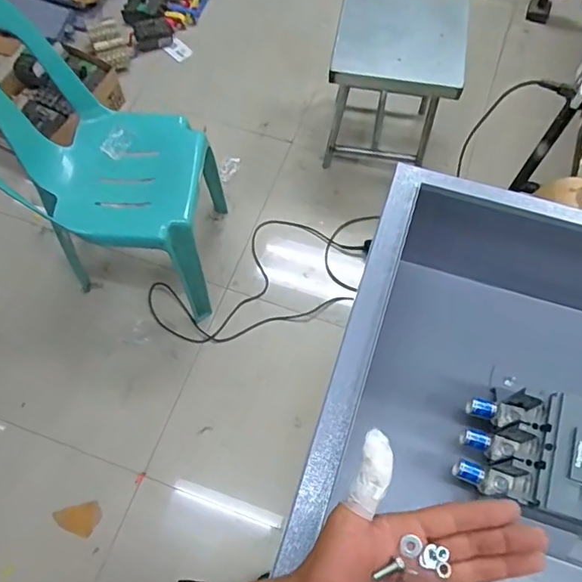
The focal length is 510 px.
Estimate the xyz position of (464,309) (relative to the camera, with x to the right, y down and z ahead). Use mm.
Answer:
(257, 30, 765)

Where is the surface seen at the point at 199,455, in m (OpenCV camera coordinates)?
(-0.258, 0.462, 1.372)

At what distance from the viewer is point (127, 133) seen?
1.36 m

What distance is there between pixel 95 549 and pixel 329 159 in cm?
141.2

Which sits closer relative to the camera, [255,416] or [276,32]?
[255,416]

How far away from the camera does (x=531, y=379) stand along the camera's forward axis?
768 mm

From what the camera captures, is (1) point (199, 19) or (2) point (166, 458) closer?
(2) point (166, 458)

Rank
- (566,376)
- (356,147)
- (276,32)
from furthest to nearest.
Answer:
(276,32) > (356,147) > (566,376)

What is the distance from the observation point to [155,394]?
1430 mm

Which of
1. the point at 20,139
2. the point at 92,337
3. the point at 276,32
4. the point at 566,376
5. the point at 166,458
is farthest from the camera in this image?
the point at 276,32

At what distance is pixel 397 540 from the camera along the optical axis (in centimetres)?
33.8

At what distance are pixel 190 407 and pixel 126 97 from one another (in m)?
1.22

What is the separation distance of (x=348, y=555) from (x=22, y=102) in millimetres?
1948

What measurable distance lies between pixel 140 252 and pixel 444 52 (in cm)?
103.4

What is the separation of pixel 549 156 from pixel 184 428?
1201 millimetres

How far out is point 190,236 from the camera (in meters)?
1.26

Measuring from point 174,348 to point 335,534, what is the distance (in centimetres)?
124.4

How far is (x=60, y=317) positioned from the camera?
1.60 meters

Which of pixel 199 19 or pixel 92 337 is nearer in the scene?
pixel 92 337

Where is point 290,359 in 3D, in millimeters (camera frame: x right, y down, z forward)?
(-3, 208, 1503)

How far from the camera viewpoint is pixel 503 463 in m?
0.65

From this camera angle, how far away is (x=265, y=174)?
1816 millimetres

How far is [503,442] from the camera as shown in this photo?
26.17 inches
